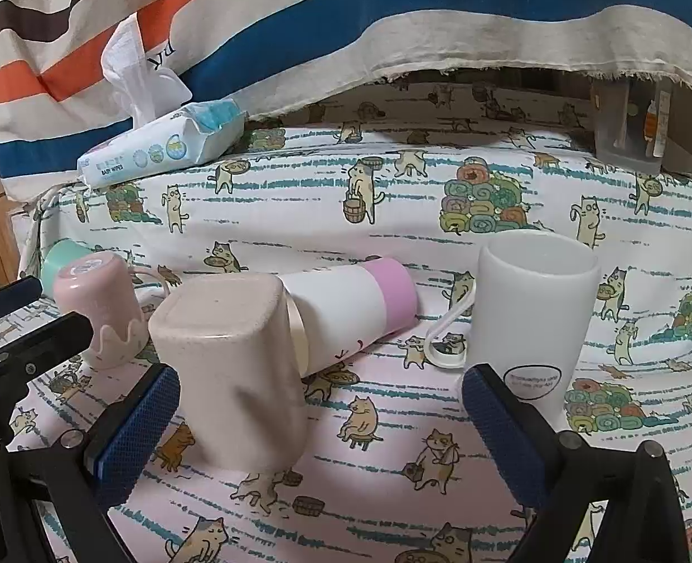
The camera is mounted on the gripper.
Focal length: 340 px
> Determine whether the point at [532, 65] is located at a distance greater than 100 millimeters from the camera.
Yes.
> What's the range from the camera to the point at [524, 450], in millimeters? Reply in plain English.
The camera is separated from the point at [524, 450] by 69 millimeters.
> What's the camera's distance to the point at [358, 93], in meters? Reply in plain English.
Relative to the camera, the point at [358, 93] sits at a depth of 0.384 meters.
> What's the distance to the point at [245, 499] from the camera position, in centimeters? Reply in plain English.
The distance between the lens and the point at [245, 499] is 16.0 centimeters.
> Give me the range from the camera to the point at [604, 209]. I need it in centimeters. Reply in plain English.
The distance from the camera to the point at [604, 209] is 22.8 centimeters.
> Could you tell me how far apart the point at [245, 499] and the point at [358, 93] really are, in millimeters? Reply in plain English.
A straight line from the point at [245, 499] to the point at [358, 93] would be 429 millimeters long.
